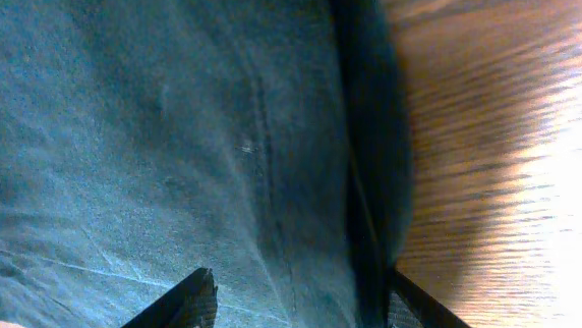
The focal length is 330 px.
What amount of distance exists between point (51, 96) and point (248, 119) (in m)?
0.100

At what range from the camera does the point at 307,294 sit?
0.112 metres

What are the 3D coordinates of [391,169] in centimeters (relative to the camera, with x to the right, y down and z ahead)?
(2.3, 0.1, 7.7)

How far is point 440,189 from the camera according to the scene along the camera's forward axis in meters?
0.075

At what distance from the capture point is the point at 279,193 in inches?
3.84

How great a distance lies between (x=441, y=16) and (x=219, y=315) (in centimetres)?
14.5

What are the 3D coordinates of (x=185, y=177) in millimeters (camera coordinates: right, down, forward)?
(-38, 5, 119)

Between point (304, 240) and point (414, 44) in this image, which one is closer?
point (414, 44)

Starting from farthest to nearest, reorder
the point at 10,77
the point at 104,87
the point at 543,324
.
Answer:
the point at 10,77, the point at 104,87, the point at 543,324

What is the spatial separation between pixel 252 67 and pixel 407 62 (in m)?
0.037

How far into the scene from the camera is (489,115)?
0.209ft

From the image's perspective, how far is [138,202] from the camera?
14.2cm

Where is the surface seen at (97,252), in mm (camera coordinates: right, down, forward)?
(-108, 49, 185)

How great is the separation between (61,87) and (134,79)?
0.045 metres

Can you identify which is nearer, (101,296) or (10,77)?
(10,77)

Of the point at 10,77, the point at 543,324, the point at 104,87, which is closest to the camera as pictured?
the point at 543,324

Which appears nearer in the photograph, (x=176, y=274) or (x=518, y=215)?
(x=518, y=215)

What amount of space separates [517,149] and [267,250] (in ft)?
0.258

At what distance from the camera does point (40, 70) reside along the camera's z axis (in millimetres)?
132

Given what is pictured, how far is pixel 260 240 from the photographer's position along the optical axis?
0.112 m

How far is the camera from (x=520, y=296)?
76 millimetres

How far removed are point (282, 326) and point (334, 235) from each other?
61 mm

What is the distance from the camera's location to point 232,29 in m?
0.081
